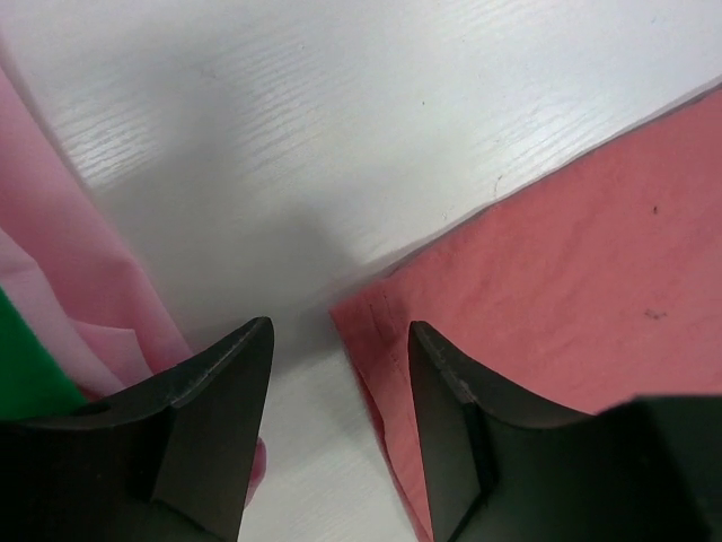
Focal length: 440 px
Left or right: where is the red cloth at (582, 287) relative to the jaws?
Right!
